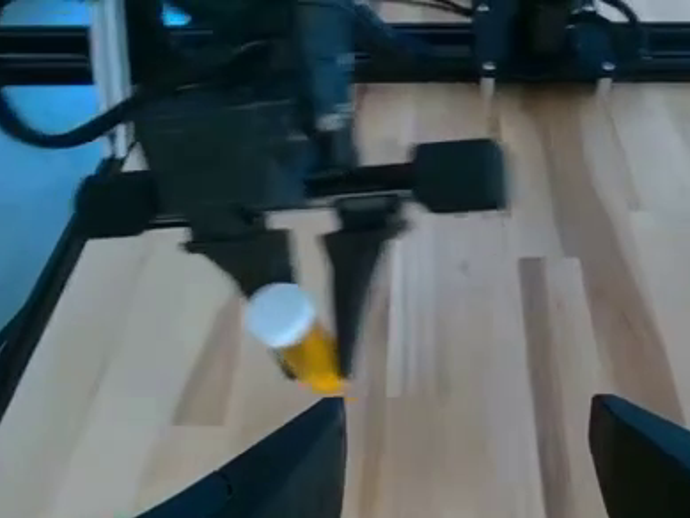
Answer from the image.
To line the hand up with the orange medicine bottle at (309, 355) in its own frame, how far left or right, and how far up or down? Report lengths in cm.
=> Left: 6.2 centimetres and down: 4.9 centimetres.
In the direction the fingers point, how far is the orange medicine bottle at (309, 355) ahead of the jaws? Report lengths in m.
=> 0.139 metres.
